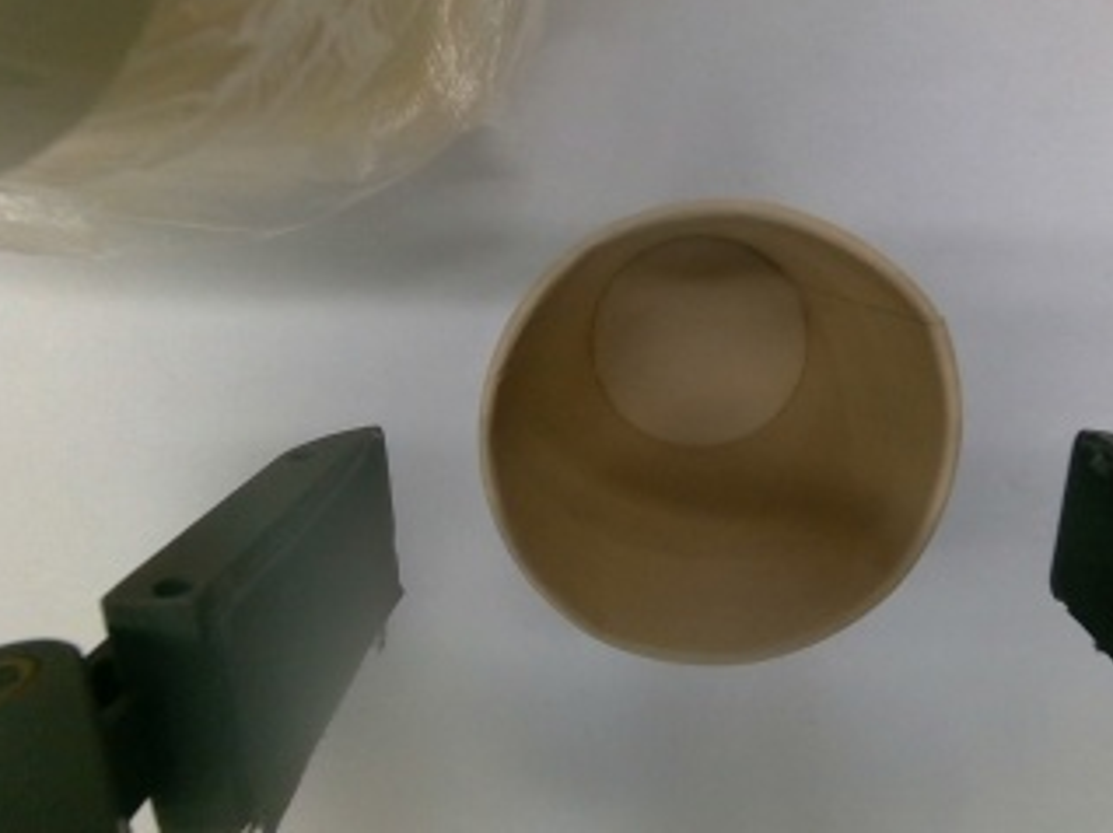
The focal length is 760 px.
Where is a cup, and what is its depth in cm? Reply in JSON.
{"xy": [719, 439], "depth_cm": 19.2}
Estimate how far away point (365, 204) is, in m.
0.180
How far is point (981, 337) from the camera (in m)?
0.188
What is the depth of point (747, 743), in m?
0.225
